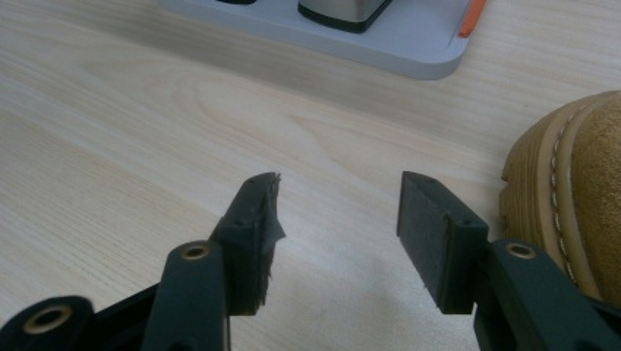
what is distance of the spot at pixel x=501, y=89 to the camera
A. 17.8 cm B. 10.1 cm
A

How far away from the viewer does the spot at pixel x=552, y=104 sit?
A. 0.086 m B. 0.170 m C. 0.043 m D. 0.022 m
B

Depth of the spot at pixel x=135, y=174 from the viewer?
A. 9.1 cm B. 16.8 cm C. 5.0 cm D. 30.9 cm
B

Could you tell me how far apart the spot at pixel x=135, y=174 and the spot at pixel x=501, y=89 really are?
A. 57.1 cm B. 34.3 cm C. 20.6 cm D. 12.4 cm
C

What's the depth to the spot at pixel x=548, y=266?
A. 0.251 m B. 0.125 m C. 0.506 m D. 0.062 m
D

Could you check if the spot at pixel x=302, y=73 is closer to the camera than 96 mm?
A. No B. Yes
A

